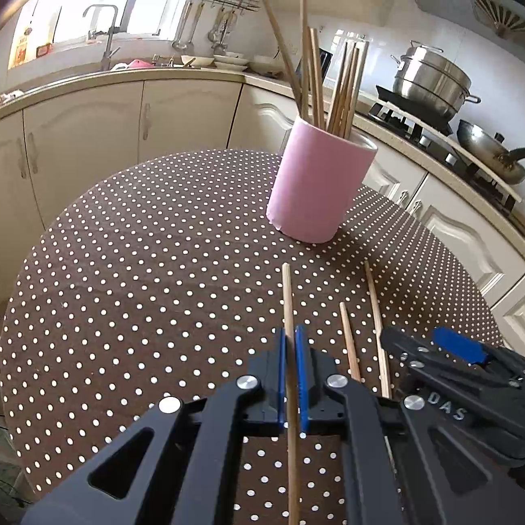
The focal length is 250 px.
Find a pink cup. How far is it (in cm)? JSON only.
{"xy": [322, 172], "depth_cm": 19.7}
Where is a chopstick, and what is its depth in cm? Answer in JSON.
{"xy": [382, 358], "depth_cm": 18.1}
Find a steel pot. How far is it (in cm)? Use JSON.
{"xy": [470, 139], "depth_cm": 58.1}
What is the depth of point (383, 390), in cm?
16.0
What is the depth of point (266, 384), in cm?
8.0
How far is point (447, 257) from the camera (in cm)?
35.1
